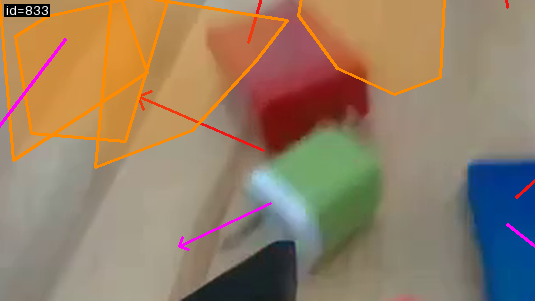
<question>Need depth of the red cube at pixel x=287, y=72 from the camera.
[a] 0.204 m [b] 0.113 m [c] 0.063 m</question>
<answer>[a]</answer>
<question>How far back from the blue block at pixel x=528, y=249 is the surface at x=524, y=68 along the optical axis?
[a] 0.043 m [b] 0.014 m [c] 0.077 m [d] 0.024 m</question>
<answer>[c]</answer>
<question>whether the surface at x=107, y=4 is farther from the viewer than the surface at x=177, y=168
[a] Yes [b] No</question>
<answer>[a]</answer>
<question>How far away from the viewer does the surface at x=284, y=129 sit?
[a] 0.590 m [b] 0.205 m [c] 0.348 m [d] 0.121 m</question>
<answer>[b]</answer>
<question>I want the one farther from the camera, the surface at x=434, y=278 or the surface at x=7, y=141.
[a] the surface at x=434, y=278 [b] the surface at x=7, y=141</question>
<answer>[b]</answer>
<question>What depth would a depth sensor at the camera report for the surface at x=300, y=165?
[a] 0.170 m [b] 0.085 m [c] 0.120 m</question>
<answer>[a]</answer>
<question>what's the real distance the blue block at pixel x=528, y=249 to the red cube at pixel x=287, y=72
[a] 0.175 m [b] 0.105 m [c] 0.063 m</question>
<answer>[b]</answer>
